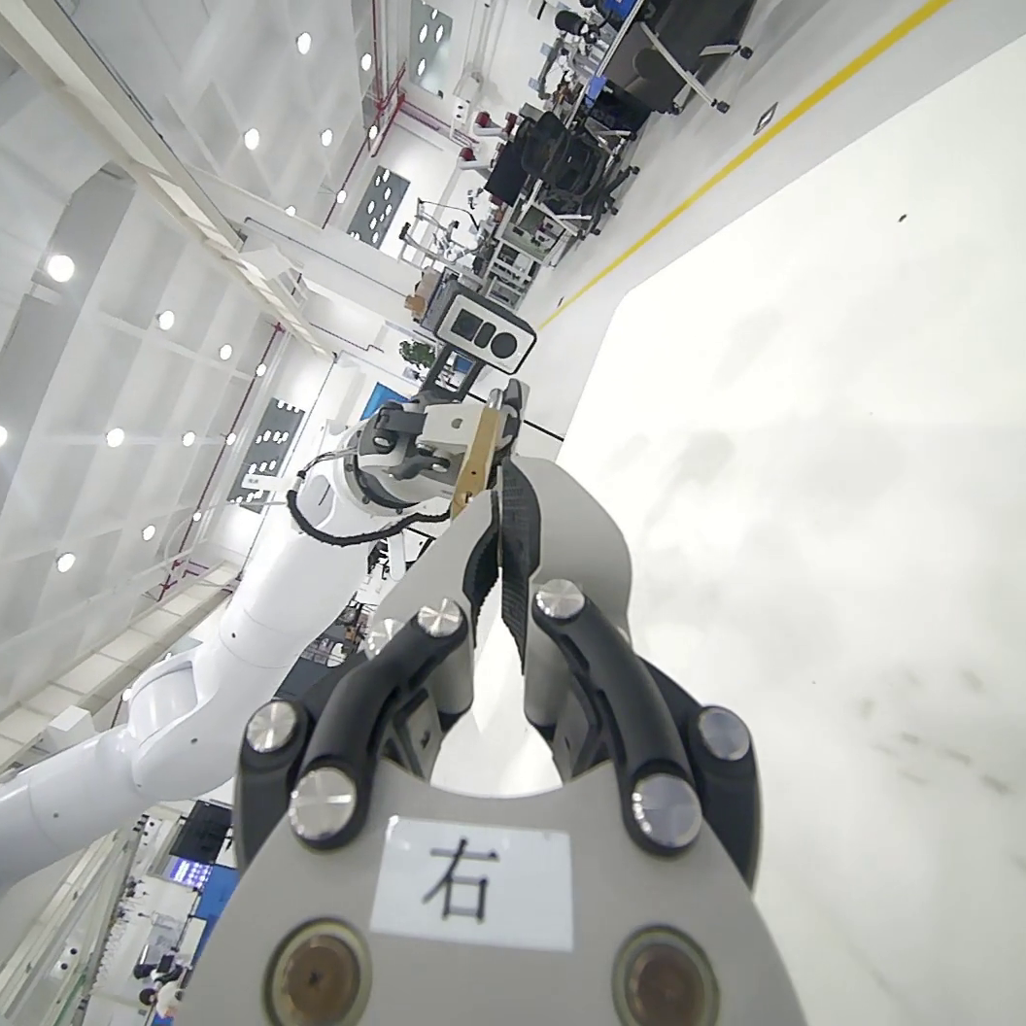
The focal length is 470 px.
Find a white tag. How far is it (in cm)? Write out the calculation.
Position in the image: (449, 881)
Endpoints: (379, 876), (572, 892)
Apparent size = sqrt((572 - 379)^2 + (892 - 876)^2) = 194 px
True size ≈ 2.5 cm
Depth = focal length * true size / apparent size = 470 * 2.5 / 194 = 6.1 cm
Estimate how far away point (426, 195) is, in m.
6.057
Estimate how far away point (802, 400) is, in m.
0.272
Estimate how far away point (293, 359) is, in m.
6.390
